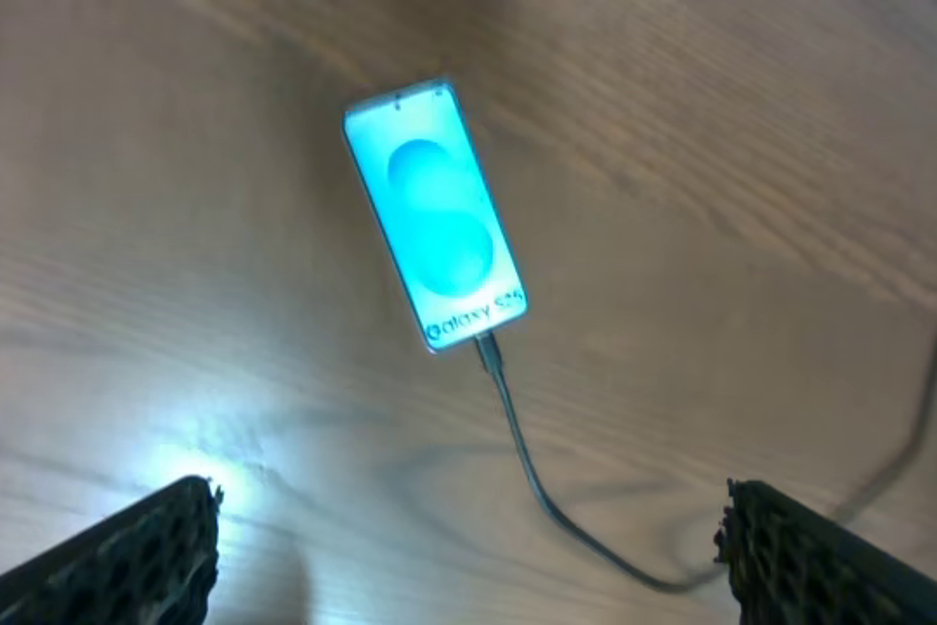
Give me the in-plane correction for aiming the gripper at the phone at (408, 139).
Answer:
left: 0.035 m, up: 0.020 m
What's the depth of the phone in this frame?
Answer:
0.321 m
